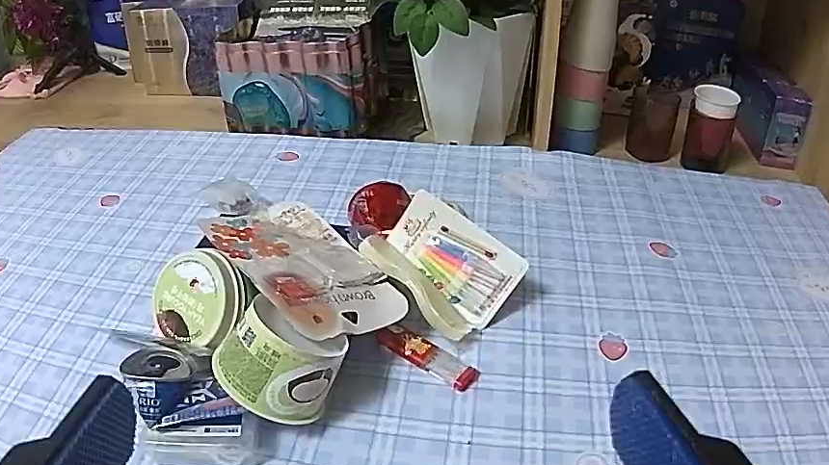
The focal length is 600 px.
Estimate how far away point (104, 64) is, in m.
1.125
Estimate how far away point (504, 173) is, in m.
0.682
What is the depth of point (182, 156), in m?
0.743
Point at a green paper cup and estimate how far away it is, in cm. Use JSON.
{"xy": [280, 374], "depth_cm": 36.0}
